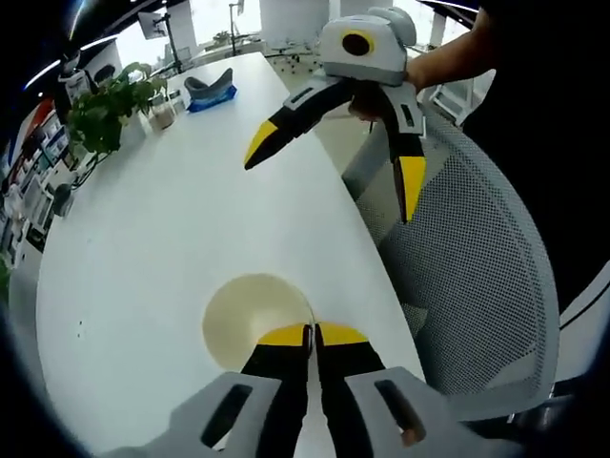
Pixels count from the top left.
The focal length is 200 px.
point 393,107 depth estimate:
14.1 centimetres
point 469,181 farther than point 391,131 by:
3.6 centimetres
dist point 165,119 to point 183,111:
9.4 centimetres
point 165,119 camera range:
46.6 centimetres
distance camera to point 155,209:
30.3 centimetres
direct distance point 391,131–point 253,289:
16.6 centimetres
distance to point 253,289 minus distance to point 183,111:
-40.4 centimetres
